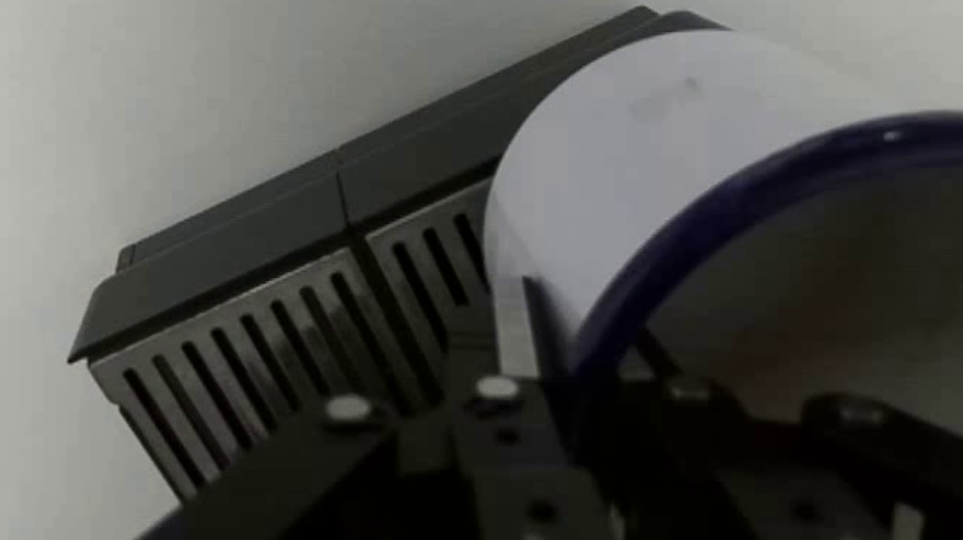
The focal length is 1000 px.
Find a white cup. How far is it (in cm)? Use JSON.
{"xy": [704, 191], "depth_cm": 13.5}
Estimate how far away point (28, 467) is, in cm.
32.3
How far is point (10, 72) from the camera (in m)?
0.277
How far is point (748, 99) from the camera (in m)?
0.156
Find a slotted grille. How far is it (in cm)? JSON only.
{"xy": [206, 383], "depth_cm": 23.1}
